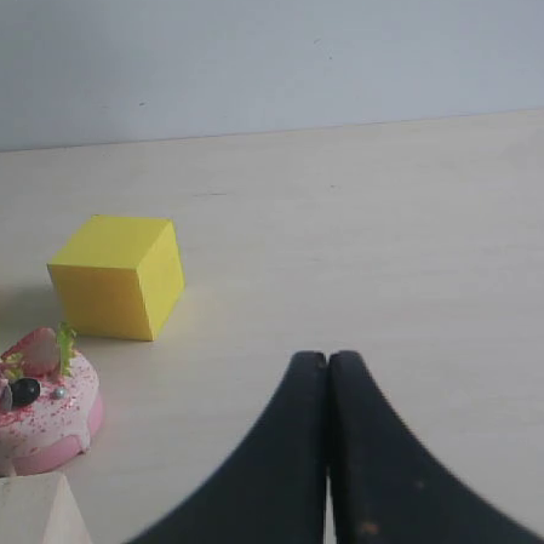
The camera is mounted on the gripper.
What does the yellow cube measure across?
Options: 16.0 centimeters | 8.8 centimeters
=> 8.8 centimeters
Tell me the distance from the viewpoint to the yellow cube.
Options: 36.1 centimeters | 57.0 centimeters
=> 36.1 centimeters
